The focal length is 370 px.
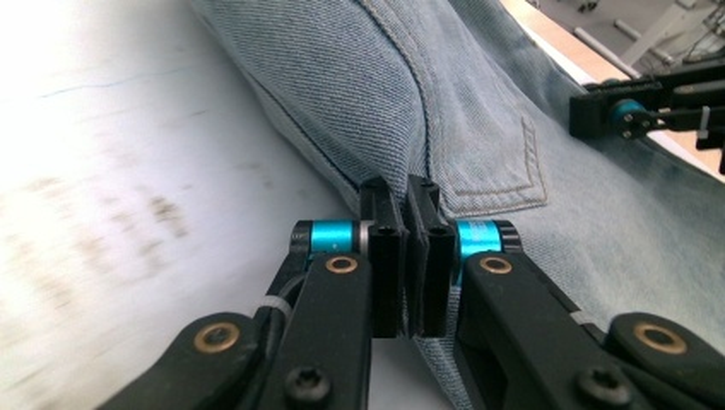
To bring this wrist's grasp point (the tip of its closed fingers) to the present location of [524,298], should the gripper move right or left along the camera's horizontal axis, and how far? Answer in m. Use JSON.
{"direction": "right", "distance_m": 0.018}

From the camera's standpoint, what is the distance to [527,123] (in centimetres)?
18.7

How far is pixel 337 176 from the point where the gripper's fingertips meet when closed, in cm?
2.4

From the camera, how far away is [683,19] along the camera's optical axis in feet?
6.748

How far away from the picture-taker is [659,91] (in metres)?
0.189

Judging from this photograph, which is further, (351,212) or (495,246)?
(351,212)

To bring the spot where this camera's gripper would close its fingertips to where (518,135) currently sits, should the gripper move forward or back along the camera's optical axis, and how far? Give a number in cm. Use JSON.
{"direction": "forward", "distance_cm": 6.3}

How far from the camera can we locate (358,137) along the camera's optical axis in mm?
99

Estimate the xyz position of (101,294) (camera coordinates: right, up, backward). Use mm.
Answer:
(-69, -24, -97)

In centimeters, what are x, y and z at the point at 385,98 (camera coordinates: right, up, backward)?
(0.6, 2.8, -9.8)

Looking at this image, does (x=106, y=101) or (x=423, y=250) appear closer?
(x=423, y=250)

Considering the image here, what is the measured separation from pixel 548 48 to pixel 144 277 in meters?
0.316

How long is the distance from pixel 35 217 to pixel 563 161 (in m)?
0.209

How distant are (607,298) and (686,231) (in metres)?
0.097

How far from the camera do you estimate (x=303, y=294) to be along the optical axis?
64 mm

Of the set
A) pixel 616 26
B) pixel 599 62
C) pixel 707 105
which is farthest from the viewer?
pixel 616 26

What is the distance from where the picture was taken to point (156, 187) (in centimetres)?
11.9

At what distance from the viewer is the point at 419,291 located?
0.267 ft

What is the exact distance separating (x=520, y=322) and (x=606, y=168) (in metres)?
0.179

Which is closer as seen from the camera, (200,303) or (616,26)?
(200,303)

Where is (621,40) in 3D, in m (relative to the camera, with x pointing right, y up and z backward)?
(1.754, 1.118, -2.495)

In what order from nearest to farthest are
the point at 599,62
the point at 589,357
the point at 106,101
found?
the point at 589,357
the point at 106,101
the point at 599,62

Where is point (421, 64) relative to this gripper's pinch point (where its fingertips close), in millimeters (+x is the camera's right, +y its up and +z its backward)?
(10, 54, -8)

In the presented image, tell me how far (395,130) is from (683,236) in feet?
0.605

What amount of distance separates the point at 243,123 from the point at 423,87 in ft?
0.237

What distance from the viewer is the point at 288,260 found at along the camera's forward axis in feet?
0.269

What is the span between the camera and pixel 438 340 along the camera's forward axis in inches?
3.59
